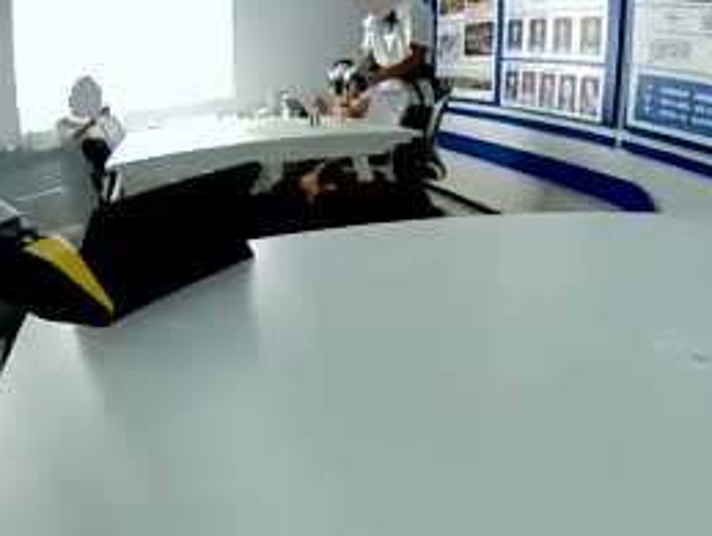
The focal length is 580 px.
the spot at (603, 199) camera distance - 2.90 m
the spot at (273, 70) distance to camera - 4.44 m
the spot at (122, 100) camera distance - 4.14 m
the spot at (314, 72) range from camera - 4.55 m
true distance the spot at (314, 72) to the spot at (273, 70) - 0.33 m
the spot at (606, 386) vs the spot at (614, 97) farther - the spot at (614, 97)
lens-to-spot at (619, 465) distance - 0.31 m
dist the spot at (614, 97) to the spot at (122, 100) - 3.39 m
